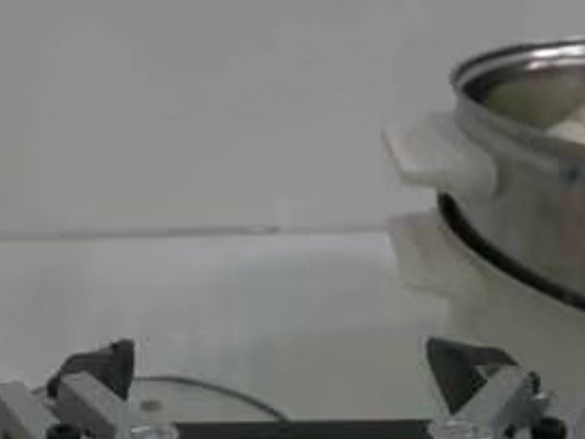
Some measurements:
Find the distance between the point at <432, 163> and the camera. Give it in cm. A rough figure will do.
37 centimetres
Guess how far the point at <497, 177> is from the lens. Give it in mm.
358 millimetres
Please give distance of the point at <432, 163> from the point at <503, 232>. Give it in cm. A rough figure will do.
5 centimetres
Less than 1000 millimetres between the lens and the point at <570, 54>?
yes
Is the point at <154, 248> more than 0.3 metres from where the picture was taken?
yes
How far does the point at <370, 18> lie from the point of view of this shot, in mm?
661 millimetres
